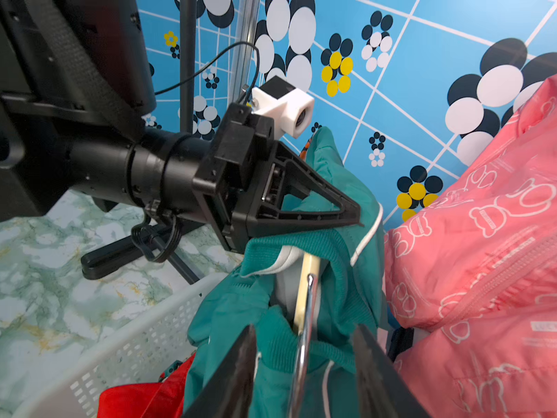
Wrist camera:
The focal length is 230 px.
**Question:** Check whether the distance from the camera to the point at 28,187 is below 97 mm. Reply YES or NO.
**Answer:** NO

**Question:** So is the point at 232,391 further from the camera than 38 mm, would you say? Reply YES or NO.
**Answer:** YES

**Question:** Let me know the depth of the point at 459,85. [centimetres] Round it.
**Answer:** approx. 38 cm

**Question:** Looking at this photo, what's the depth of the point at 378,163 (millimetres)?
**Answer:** approx. 517 mm

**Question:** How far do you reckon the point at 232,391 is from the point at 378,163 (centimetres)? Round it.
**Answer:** approx. 53 cm

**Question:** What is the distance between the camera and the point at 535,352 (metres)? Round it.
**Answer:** approx. 0.14 m

